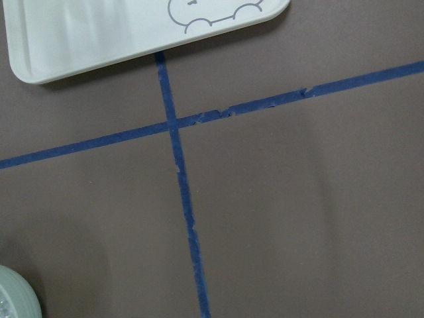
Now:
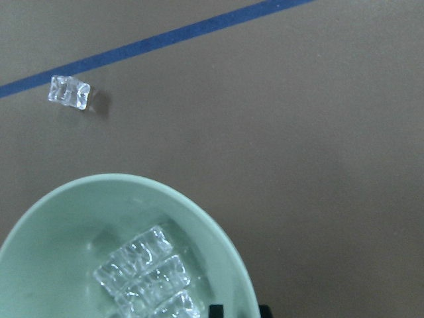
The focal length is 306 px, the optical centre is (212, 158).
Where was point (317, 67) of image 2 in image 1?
[87, 190]
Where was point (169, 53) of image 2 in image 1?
[13, 173]
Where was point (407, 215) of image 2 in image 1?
[123, 273]
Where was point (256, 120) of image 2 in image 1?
[57, 217]
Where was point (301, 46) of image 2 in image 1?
[80, 176]
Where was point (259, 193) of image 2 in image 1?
[57, 259]
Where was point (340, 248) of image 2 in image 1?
[93, 289]
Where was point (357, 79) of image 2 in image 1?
[105, 199]
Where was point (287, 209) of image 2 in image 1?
[70, 268]
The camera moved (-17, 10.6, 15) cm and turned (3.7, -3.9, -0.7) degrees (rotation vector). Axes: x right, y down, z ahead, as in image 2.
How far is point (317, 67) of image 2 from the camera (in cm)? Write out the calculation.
In image 1: (87, 190)
Lens distortion: small
Without the rotation = (87, 190) rotated by (-3.7, 3.9, 0.7) degrees = (109, 208)
Parallax in x = 109 - 317 = -208 px
Pixels from centre = 109 - 212 = -103 px
Depth = (focal length * move right - pixels from centre * move ahead) / parallax = (306 * (-17) - (-103) * 15) / (-208) = (-5202 - (-1545)) / (-208) = -3657 / (-208) = 17.6 cm
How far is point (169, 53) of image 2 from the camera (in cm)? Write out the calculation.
In image 1: (13, 173)
Lens distortion: small
Without the rotation = (13, 173) rotated by (-3.7, 3.9, 0.7) degrees = (40, 190)
Parallax in y = 190 - 53 = 137 px
Pixels from centre = 190 - 158 = 32 px
Depth = (focal length * move down - pixels from centre * move ahead) / parallax = (306 * 10.6 - 32 * 15) / 137 = (3243.6 - 480) / 137 = 2763.6 / 137 = 20.2 cm
